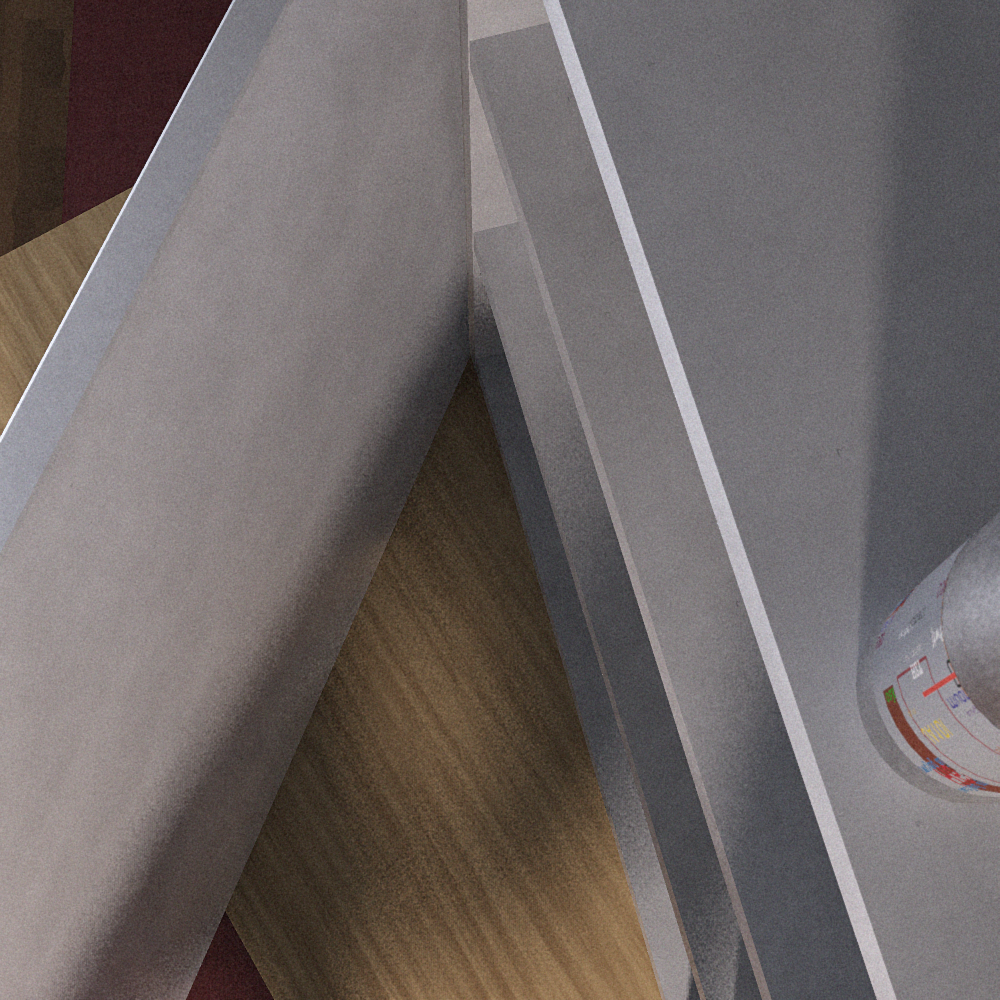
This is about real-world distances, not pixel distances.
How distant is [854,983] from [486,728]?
1.162ft

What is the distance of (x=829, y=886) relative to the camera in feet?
1.516

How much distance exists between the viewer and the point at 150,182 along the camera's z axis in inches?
14.39

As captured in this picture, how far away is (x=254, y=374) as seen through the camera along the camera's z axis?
1.537 feet

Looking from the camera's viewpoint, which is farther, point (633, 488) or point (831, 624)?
point (633, 488)

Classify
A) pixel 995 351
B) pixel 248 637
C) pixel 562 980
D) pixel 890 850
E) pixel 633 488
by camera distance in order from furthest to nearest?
pixel 562 980 → pixel 248 637 → pixel 633 488 → pixel 995 351 → pixel 890 850

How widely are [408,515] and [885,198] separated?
485 millimetres

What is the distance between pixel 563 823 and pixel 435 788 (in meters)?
0.067

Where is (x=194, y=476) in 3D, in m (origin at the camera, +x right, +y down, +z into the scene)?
(-0.090, -0.007, 0.449)

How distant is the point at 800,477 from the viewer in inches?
13.57

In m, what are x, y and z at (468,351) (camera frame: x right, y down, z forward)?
(-0.017, -0.081, 0.836)

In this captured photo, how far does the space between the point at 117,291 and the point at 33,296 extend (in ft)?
1.755

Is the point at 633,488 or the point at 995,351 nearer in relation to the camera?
the point at 995,351

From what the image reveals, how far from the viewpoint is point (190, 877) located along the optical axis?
25.63 inches

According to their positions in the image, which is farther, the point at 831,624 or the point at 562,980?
the point at 562,980

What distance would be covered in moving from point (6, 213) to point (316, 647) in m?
1.117

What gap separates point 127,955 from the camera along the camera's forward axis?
23.35 inches

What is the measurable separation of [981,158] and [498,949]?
0.507 meters

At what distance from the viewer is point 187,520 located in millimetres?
458

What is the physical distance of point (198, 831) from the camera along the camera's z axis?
632mm

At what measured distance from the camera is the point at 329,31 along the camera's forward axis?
1.368ft

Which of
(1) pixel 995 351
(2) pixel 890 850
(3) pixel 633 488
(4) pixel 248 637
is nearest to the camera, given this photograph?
(2) pixel 890 850

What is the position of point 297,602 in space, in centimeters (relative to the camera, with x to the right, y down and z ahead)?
(-8.6, 4.4, 65.2)
